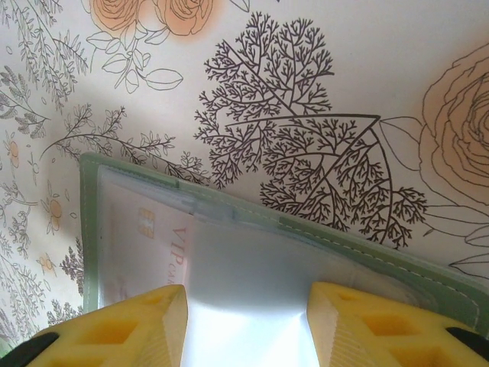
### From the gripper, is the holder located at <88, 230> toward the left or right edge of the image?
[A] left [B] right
A

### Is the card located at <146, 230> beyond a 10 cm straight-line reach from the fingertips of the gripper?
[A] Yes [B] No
B

